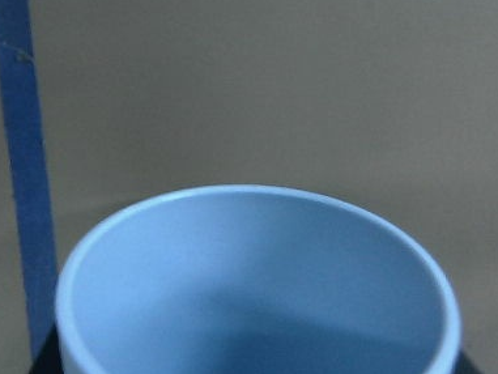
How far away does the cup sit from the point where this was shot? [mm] 150
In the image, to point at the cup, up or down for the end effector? up
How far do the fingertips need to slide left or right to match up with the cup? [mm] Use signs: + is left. 5
